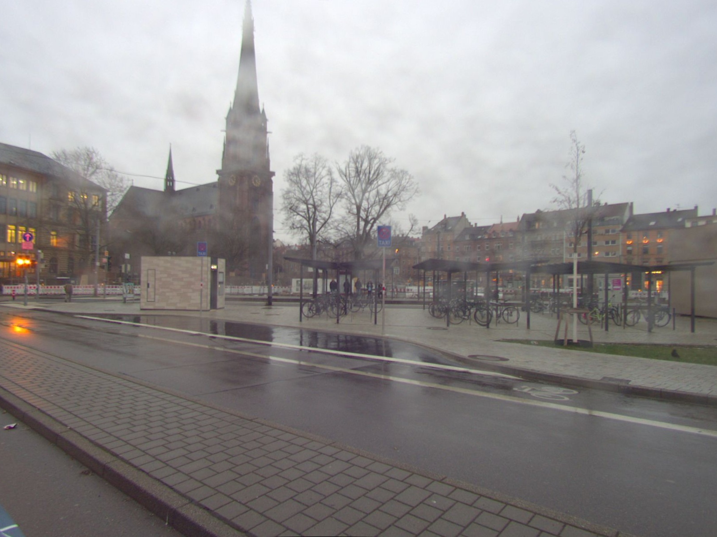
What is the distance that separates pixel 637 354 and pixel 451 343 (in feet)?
13.8

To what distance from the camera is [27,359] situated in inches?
286

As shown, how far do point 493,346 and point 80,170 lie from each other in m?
66.4

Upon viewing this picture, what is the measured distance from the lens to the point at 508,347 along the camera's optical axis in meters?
11.4

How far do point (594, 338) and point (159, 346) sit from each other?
19.5 metres

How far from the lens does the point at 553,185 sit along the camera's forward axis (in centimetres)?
1322

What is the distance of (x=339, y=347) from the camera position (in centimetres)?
1766

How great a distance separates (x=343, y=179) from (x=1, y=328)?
176 ft

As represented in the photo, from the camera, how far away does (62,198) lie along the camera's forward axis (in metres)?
64.7

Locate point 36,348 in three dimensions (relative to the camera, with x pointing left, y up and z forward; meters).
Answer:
(6.67, -1.63, 8.82)

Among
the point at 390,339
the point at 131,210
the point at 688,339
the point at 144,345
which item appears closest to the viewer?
the point at 390,339

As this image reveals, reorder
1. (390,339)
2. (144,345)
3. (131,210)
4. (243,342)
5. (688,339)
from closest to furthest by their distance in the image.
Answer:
1. (243,342)
2. (390,339)
3. (688,339)
4. (144,345)
5. (131,210)

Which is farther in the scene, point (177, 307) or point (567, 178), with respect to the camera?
point (177, 307)

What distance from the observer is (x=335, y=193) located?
6054 centimetres

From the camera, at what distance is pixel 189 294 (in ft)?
74.6

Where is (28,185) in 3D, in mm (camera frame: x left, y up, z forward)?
(56313, 13687, 72273)

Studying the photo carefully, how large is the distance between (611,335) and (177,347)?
19.2m

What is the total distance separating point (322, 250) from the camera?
2909 inches

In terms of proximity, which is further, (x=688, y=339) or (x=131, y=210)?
(x=131, y=210)

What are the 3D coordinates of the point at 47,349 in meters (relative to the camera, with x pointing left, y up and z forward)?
(6.60, -1.68, 9.03)

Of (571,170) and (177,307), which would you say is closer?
(571,170)

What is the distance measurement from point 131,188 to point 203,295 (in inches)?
2066

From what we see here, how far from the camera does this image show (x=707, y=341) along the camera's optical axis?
49.3ft
